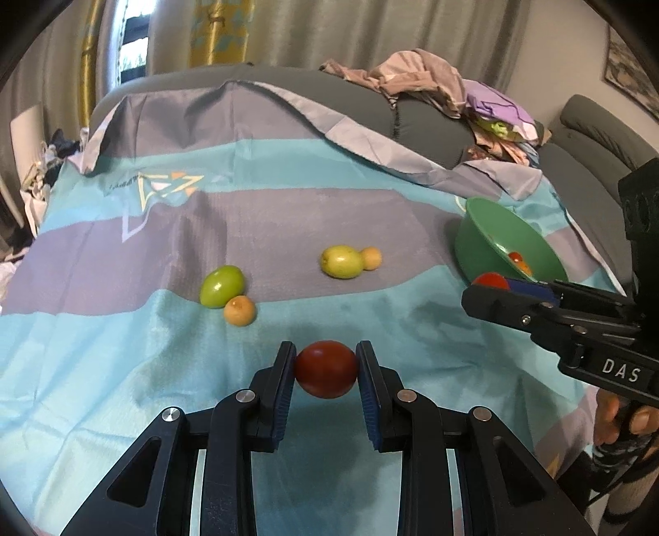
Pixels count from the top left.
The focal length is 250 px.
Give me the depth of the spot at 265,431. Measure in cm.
6.6cm
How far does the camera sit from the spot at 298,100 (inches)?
16.6in
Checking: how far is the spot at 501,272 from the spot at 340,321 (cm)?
19.6cm
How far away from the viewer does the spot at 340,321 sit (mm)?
236mm
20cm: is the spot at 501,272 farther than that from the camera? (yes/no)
yes
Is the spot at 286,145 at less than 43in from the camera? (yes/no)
yes
